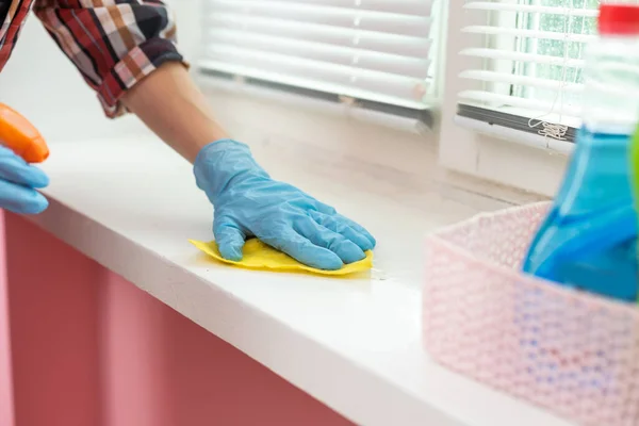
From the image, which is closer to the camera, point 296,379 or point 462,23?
point 296,379

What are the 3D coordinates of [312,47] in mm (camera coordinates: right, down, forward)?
(-10, -229, 1141)

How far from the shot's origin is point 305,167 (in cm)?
118

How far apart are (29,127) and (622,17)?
2.07ft

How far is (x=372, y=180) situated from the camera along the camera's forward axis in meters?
1.08

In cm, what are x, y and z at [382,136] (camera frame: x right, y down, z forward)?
(8, -10, 107)

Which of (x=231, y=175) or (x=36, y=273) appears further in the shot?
(x=36, y=273)

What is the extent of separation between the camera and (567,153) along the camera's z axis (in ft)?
2.65

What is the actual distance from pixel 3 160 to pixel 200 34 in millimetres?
635

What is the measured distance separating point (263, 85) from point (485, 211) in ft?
1.50

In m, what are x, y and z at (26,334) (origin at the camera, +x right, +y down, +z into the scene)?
(-0.42, 0.17, 1.17)

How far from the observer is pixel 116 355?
1.17 m

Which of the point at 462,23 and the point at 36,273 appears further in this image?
the point at 36,273

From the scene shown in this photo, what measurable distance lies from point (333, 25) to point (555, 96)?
34cm

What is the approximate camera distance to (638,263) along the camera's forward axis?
0.46m

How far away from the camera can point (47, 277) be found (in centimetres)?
116

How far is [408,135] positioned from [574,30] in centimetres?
27

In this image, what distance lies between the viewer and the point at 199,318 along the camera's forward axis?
755mm

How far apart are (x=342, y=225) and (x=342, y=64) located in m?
0.35

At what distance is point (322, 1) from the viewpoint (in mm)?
1105

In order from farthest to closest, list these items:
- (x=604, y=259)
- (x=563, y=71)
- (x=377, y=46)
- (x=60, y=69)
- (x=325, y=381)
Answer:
(x=60, y=69) > (x=377, y=46) > (x=563, y=71) > (x=325, y=381) > (x=604, y=259)

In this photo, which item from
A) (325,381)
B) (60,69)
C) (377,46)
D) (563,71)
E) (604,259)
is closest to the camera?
(604,259)

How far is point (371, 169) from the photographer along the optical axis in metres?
1.09
